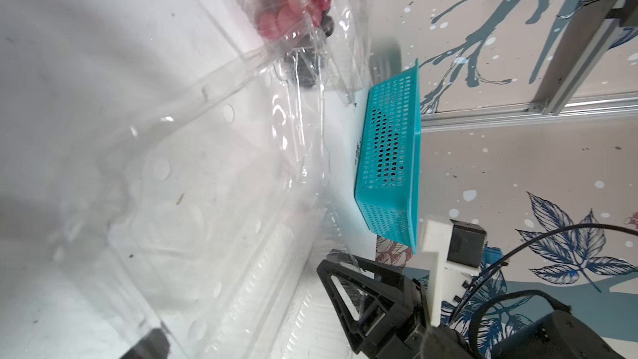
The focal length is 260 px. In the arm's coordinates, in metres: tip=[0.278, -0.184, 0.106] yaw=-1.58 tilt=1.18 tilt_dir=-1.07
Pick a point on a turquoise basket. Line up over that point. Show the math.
Turquoise basket: at (386, 190)
Spot straight below the gripper: (132, 295)
Error right in the picture: about 0.416 m
Error up in the picture: about 0.049 m
Picture right, in the arm's axes = (cos(yaw), sin(yaw)) = (cos(-1.58), sin(-1.58)) = (-0.009, -1.000)
Picture up, in the arm's axes = (-sin(yaw), cos(yaw)) = (1.000, -0.009)
Move = error right * picture right + error up * picture up = 0.416 * (-0.009, -1.000) + 0.049 * (1.000, -0.009) = (0.045, -0.416) m
New position = tip + move = (0.278, -0.184) + (0.045, -0.416) = (0.323, -0.600) m
Length of the move = sqrt(0.045^2 + (-0.416)^2) = 0.418 m
Lined up before moving (within 0.02 m)? 0.418 >= 0.02, so no
